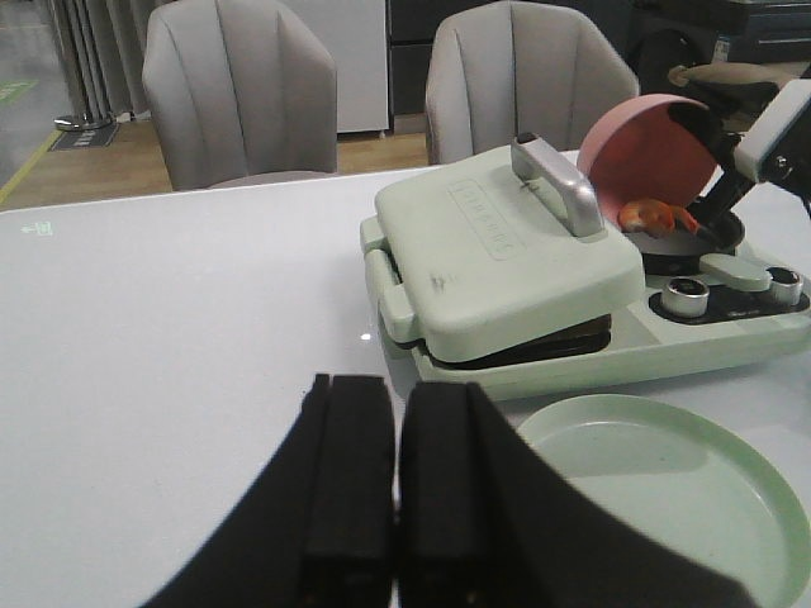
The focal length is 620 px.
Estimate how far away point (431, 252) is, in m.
0.498
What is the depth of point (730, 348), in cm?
47.7
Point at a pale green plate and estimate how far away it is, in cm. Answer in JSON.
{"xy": [651, 461], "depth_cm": 43.3}
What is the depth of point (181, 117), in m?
1.544
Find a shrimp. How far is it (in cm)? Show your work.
Pixel: (651, 215)
Endpoints: (655, 237), (662, 201)
Size in pixels = √((662 - 655)² + (237 - 201)²) = 37 px
Physical size ≈ 3.6 cm
Distance = focal length × physical size / size in pixels = 620 × 3.6 / 37 = 60.3 cm
